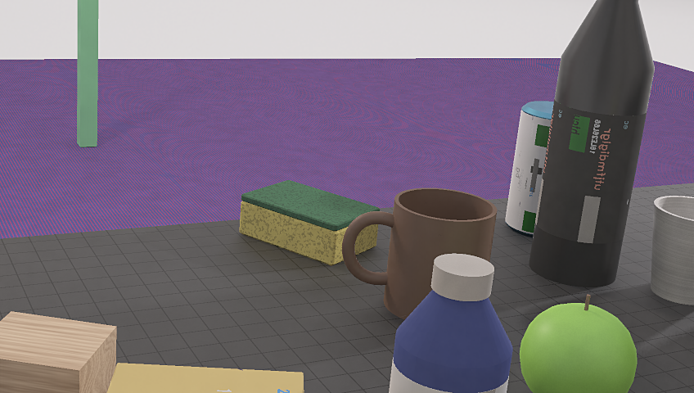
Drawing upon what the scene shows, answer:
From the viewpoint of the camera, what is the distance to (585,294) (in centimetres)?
82.6

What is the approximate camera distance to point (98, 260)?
31.61 inches

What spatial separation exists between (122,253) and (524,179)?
0.377 m

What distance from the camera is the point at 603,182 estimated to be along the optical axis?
81.1 cm

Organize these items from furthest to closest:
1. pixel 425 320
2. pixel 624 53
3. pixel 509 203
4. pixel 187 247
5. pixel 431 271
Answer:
pixel 509 203 > pixel 187 247 > pixel 624 53 > pixel 431 271 > pixel 425 320

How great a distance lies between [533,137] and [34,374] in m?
0.553

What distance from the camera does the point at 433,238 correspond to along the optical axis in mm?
719

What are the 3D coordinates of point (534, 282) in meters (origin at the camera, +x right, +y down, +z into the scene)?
(0.160, 0.073, 0.842)

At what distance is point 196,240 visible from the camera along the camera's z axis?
86.5cm

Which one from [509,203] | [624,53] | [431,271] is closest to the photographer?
[431,271]

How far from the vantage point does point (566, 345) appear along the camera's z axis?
1.980 feet

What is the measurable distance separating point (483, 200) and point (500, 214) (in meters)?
0.246

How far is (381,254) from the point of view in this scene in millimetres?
872

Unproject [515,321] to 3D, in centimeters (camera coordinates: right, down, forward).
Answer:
(12.9, 9.6, 76.2)

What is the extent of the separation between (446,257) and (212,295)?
0.305 metres

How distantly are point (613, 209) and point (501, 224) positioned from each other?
6.72 inches

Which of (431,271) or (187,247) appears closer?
(431,271)

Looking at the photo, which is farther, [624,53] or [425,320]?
[624,53]

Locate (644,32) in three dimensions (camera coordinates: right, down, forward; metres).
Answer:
(0.240, -0.132, 0.798)

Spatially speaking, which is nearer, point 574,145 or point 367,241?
point 574,145

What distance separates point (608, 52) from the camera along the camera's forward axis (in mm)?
785

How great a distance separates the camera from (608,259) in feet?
2.752

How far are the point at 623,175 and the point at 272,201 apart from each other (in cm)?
29.8
